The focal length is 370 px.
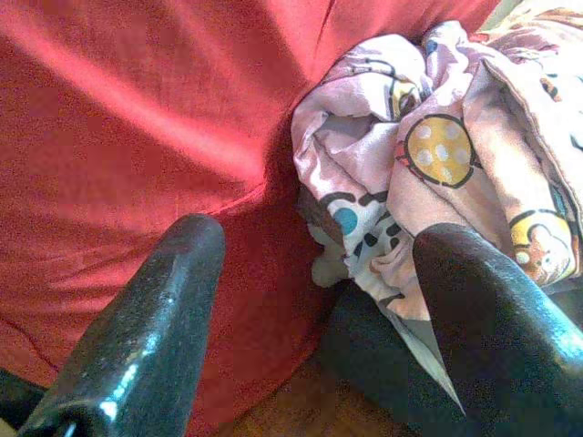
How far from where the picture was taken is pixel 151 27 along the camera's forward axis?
161 mm

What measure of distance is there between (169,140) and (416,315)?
274 millimetres

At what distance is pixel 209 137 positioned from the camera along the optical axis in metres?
0.253

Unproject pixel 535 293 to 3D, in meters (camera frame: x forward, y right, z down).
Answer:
(0.066, 0.045, 0.014)

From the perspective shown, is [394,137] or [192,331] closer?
[192,331]

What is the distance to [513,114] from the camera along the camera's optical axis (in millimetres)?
315

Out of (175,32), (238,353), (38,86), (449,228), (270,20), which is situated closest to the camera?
(449,228)

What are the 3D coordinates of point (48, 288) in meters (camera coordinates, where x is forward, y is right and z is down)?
(0.252, -0.166, 0.048)

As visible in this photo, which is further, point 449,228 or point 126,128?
point 126,128

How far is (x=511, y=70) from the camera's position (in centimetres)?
31.2

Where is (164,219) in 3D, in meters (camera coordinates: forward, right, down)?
(0.275, -0.094, 0.001)

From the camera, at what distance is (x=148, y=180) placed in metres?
0.232

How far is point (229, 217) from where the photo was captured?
0.358 m

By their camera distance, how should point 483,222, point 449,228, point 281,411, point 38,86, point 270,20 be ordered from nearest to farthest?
point 449,228
point 38,86
point 270,20
point 483,222
point 281,411

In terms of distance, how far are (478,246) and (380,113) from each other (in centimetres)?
31.6

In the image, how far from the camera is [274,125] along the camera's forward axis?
1.153 ft

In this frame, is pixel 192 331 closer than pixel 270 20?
Yes

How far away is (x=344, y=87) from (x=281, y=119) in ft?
0.240

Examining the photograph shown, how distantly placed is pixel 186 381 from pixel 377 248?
1.154 feet

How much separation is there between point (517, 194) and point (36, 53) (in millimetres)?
319

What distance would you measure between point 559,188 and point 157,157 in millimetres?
308

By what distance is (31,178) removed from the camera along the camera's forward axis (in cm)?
18.2

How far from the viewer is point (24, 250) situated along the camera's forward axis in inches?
8.51
